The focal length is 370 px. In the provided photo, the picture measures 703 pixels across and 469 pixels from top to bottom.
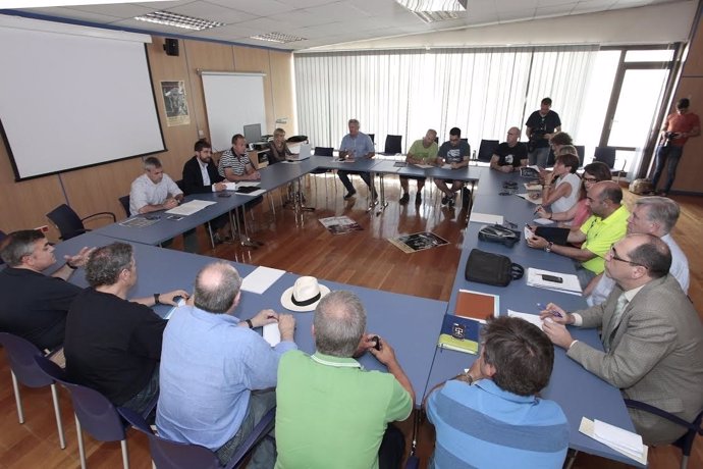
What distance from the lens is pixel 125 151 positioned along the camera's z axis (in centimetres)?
554

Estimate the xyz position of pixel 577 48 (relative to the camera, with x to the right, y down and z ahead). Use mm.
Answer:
(4382, -3610, 7121)

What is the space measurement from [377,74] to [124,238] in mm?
6887

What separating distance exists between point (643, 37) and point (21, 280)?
9650 millimetres

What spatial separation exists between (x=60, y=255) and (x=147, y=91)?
3734 millimetres

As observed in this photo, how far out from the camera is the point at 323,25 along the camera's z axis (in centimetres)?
592

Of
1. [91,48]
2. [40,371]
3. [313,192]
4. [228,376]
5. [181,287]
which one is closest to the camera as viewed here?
[228,376]

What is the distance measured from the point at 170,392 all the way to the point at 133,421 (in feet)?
0.56

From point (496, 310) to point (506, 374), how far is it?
1.06 meters

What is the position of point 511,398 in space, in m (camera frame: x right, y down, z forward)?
(0.51, 0.52, 1.17)

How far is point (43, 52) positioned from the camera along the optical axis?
14.4ft

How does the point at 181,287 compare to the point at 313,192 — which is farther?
the point at 313,192

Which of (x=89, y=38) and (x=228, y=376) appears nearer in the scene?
(x=228, y=376)

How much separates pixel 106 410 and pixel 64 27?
4954mm

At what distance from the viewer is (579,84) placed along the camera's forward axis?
23.9 ft

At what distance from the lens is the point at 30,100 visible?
14.2ft

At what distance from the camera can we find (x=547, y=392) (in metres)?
1.62

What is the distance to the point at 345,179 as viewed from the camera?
7.31m

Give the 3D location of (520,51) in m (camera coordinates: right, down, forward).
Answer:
(3.41, -3.70, 7.41)

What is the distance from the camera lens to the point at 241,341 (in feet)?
5.06

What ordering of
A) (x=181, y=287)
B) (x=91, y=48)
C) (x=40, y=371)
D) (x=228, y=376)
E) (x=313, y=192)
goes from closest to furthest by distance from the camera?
(x=228, y=376) → (x=40, y=371) → (x=181, y=287) → (x=91, y=48) → (x=313, y=192)

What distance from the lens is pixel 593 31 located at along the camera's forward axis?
7.01 m

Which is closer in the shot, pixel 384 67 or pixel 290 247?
pixel 290 247
